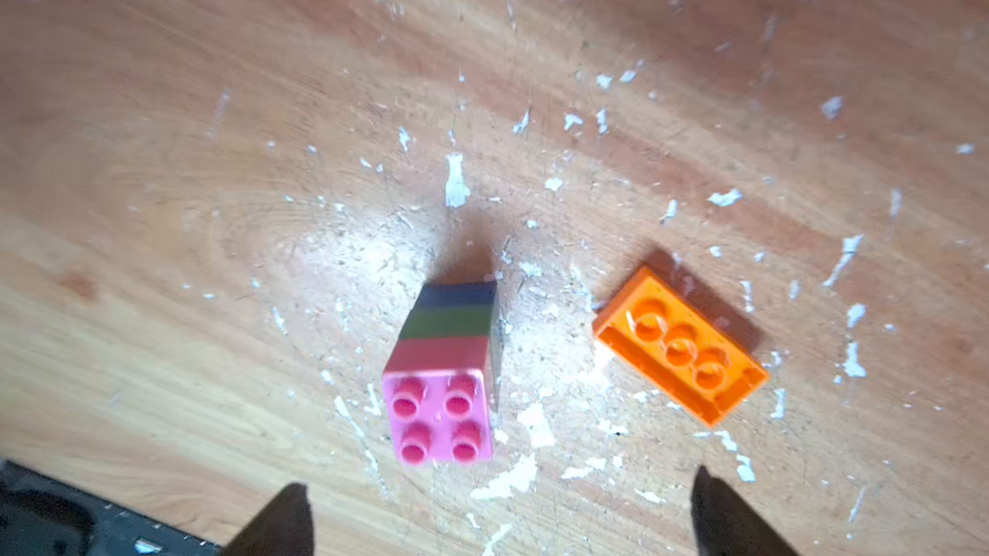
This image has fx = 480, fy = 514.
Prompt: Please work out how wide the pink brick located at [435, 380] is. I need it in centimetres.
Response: 3.1

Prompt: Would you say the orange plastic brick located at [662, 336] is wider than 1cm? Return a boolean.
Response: true

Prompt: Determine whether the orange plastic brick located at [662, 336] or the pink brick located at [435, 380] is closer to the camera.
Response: pink brick

